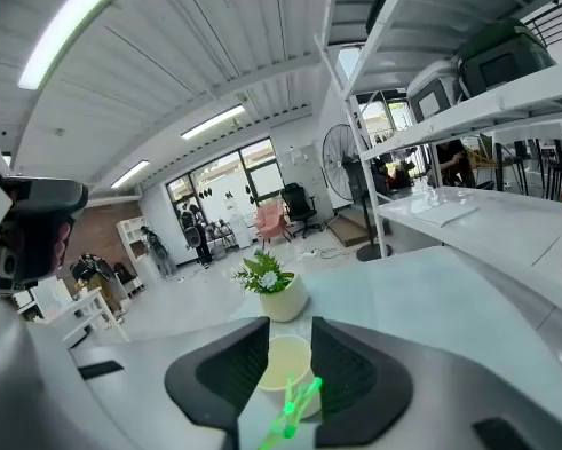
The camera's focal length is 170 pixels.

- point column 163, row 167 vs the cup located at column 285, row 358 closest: cup located at column 285, row 358
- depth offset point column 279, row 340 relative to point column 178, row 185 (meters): -4.4
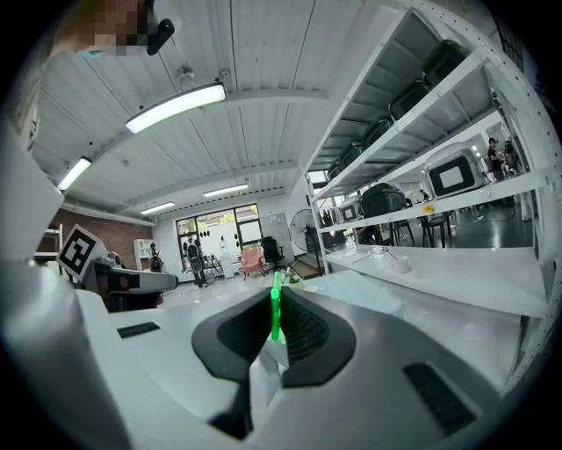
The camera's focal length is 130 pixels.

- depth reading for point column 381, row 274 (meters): 0.8
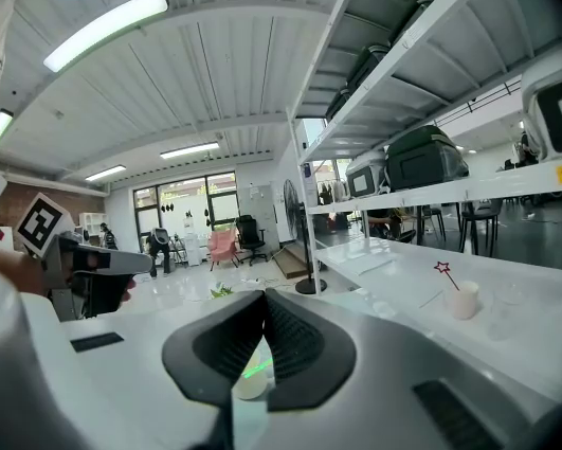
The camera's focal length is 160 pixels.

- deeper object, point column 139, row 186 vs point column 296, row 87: point column 139, row 186
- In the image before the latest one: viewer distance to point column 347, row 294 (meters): 0.6
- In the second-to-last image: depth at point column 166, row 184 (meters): 2.7
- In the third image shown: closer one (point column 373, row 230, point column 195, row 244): point column 373, row 230
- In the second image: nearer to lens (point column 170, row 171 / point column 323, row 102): point column 323, row 102
